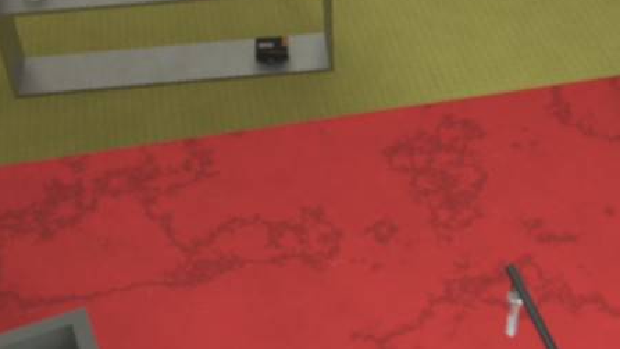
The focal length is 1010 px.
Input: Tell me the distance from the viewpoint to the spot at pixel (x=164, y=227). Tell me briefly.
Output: About 96.1 centimetres.
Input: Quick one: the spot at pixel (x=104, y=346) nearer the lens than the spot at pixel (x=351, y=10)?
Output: yep
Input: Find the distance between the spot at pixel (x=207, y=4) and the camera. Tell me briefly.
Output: 286.8 centimetres or so.
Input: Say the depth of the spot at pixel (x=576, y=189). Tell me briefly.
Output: I'd say 97.4 centimetres.
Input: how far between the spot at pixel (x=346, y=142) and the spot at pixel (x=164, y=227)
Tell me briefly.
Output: Straight line: 21.0 centimetres.
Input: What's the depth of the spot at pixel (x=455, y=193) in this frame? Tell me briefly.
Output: Roughly 97.7 centimetres.
